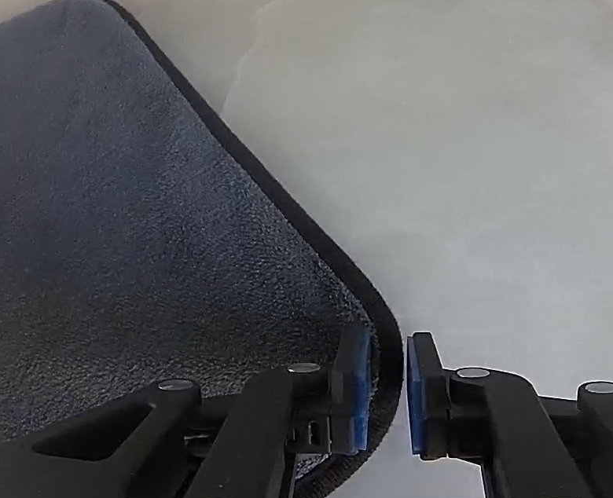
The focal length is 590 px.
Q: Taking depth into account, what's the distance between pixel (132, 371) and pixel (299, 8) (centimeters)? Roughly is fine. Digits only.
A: 20
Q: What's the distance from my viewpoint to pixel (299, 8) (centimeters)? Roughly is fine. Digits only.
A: 28
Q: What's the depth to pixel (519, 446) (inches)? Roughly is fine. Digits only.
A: 3
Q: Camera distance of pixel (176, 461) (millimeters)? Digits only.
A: 80
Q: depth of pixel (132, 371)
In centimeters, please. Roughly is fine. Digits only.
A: 17
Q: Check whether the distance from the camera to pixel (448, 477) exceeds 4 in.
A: Yes
